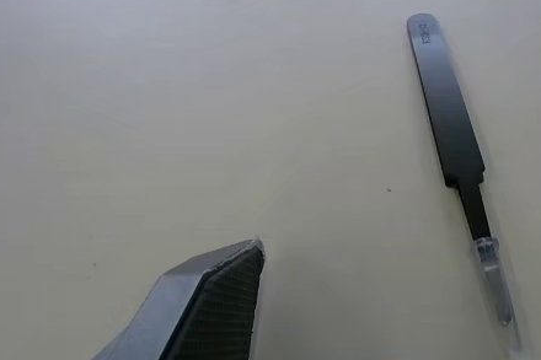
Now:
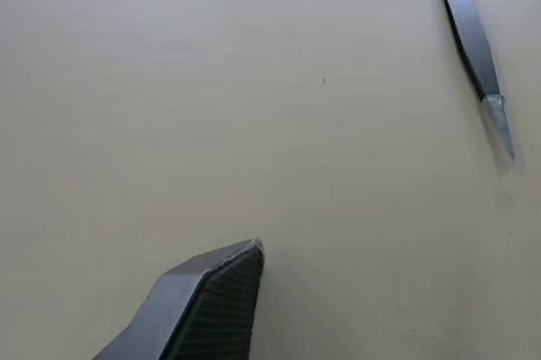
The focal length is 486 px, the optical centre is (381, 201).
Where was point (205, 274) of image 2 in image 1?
on the gripper
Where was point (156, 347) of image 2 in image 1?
on the gripper
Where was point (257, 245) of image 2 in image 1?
on the gripper
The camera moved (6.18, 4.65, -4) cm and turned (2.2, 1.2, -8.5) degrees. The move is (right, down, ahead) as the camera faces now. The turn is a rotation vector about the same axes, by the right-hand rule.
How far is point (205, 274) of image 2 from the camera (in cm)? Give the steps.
In image 1: it moves with the camera, so can't triangulate
Estimated depth ~ 7.4 cm
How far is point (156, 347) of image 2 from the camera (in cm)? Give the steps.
In image 1: it moves with the camera, so can't triangulate
Estimated depth ~ 6.1 cm
